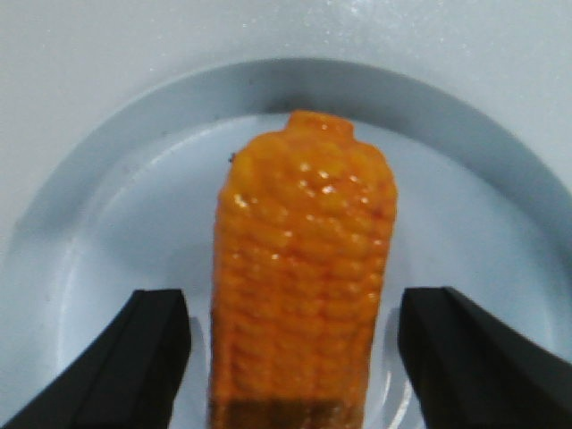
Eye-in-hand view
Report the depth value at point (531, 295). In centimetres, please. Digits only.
13.3

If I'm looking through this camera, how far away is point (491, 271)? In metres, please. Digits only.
0.134

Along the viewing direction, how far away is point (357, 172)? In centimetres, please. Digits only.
9.9

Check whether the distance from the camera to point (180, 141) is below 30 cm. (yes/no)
Yes.

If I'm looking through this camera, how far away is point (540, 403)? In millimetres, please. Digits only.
70

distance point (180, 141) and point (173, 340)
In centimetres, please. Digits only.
6.6

